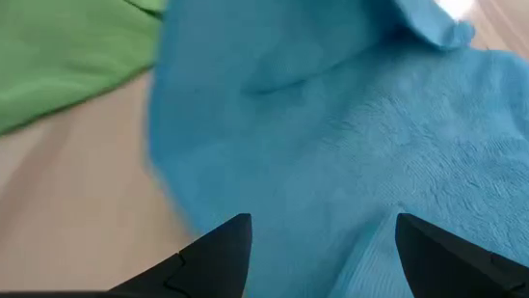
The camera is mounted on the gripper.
I need to center on the green microfiber towel near (75, 40). Shift left or right?
A) right
B) left
B) left
Is the gripper lined up with the blue towel near (336, 120) to within 38 mm?
A) No
B) Yes
B) Yes
by how far is the green microfiber towel near (75, 40) above or below the gripper axis in the wrist cam image
A) down: 65 mm
B) up: 65 mm
B) up: 65 mm
